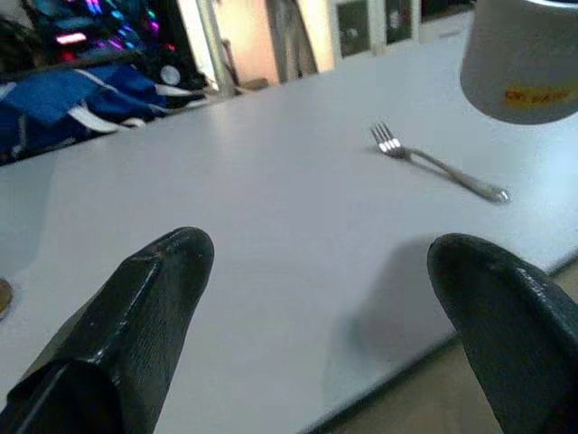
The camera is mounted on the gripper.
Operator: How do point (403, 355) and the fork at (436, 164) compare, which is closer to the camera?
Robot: Point (403, 355), it seems.
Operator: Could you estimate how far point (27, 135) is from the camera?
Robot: Around 74.4 centimeters.
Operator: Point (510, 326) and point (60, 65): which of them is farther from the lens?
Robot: It would be point (60, 65).
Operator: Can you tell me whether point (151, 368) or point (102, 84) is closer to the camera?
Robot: Point (151, 368) sits closer.
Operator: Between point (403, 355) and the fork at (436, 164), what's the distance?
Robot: It's about 23.1 centimeters.
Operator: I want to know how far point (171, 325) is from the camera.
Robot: I'd estimate 7.8 centimeters.
